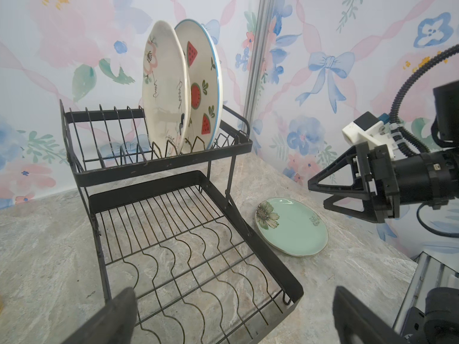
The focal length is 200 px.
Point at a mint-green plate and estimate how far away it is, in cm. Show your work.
Position in the image: (293, 228)
Edges: (257, 209), (326, 245)
Apparent size = sqrt((326 - 257)^2 + (245 - 209)^2) = 78 px
Real size ≈ 19.7 cm
Distance from the camera = focal length * real size / apparent size = 200 * 19.7 / 78 = 50.5 cm
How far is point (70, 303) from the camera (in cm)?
34.4
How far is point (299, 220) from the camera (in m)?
0.575
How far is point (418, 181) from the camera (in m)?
0.240
